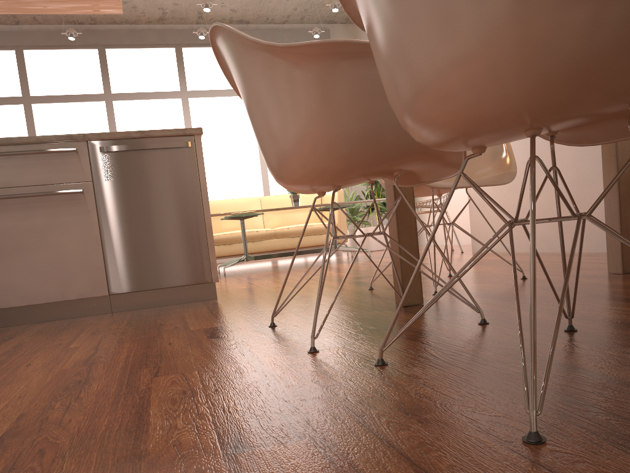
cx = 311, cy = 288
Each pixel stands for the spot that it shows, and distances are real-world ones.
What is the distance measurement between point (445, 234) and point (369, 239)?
4.21 meters

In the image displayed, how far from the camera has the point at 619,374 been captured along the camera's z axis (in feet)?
2.99

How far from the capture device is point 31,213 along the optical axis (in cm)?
263

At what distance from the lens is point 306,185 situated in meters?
1.47

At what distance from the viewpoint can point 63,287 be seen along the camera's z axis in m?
2.69

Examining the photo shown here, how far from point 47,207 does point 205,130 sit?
17.9 feet

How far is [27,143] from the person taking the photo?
8.53ft

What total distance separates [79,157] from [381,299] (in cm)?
166

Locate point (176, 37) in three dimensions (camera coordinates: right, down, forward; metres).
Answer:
(-1.86, -3.49, 7.56)

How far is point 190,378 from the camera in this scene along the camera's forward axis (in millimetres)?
1202

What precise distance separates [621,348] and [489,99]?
1.98 feet

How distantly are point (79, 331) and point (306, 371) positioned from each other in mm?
1386

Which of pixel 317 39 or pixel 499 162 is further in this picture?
pixel 317 39

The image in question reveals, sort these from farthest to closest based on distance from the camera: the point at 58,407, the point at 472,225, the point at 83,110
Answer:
the point at 83,110 → the point at 472,225 → the point at 58,407

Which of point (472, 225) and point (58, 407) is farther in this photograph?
point (472, 225)

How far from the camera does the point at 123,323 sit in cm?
231

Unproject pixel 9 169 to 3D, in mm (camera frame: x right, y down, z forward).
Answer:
(-1441, -574, 2597)

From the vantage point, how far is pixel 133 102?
24.6 ft

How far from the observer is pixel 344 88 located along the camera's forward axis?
130cm

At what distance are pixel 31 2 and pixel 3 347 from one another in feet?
14.0

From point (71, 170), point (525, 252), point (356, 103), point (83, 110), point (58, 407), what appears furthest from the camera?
point (83, 110)

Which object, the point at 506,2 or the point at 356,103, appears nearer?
the point at 506,2

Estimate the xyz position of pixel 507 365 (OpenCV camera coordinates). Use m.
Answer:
(0.37, 0.15, 1.03)
